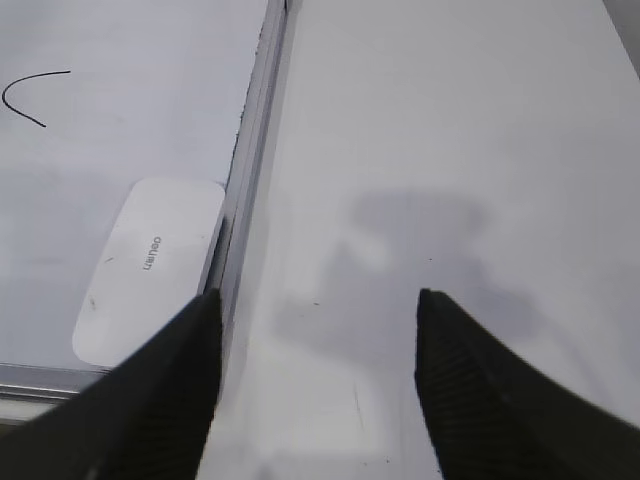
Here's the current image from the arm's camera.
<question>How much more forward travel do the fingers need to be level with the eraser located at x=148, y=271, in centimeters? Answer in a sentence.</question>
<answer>In the pointing direction, the distance still to close between the jaws and the eraser located at x=148, y=271 is 15.6 cm.</answer>
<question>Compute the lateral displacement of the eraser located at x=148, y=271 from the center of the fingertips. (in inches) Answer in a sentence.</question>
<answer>Relative to the jaws, the side-to-side position of the eraser located at x=148, y=271 is 3.8 in left.</answer>
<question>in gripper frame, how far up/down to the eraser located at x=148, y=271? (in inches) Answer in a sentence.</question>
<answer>The up/down move of the end effector in its own frame that lines it up with the eraser located at x=148, y=271 is 2.9 in down.</answer>
